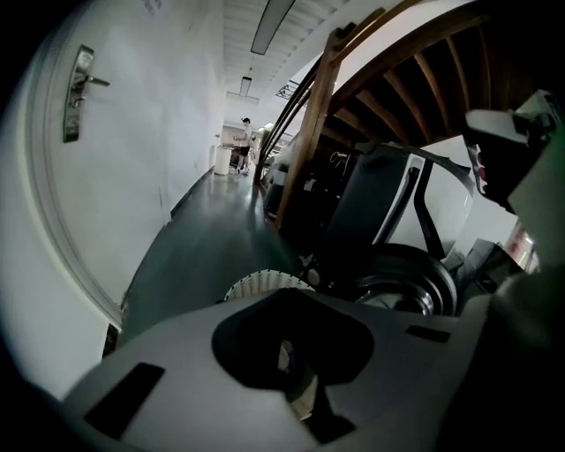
- More than 48 centimeters between the camera and pixel (182,228)? (yes/no)
- Yes
- Where along the depth axis is pixel (209,259), counting from the camera?
- 90 centimeters
- Q: distance between pixel (181,263) and pixel (178,159)?
- 113 centimeters
- i need the depth for pixel (178,159)
- 114 centimeters
- how far between pixel (253,236) and pixel (188,252)
- 61 centimeters
- Depth reading at pixel (188,252)?
- 88 centimeters
- Need depth of pixel (181,263) from the camera.
- 78 centimeters
- Say the depth of pixel (221,180).
- 266 centimeters
